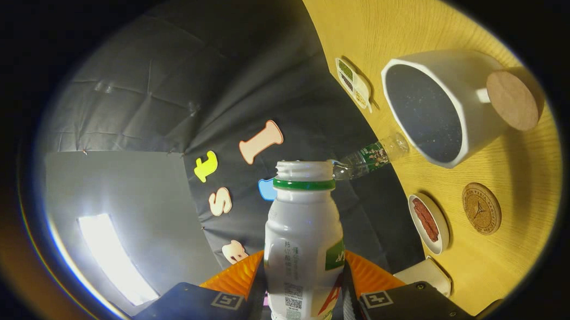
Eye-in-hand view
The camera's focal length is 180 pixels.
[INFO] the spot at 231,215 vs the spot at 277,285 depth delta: 96cm.
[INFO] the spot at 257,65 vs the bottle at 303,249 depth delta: 73cm.
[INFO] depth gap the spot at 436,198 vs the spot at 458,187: 10cm.
